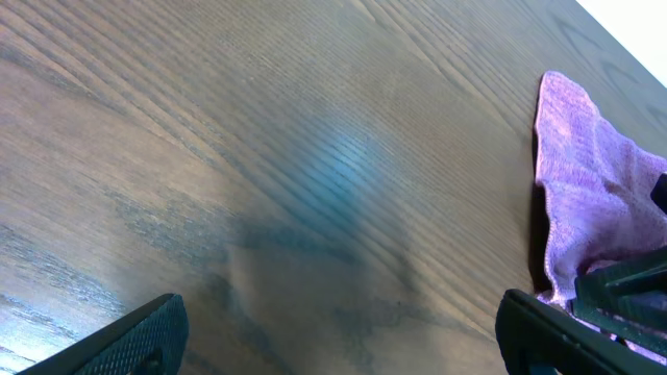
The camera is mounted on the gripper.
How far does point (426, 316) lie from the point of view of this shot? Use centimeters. 20.1 cm
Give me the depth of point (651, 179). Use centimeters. 36.3 cm
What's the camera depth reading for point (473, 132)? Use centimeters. 27.9 cm
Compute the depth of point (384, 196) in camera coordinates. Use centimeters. 21.6 cm
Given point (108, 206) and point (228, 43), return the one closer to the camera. point (108, 206)
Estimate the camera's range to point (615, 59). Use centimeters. 47.6 cm
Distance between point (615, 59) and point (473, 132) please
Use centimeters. 37.2 cm
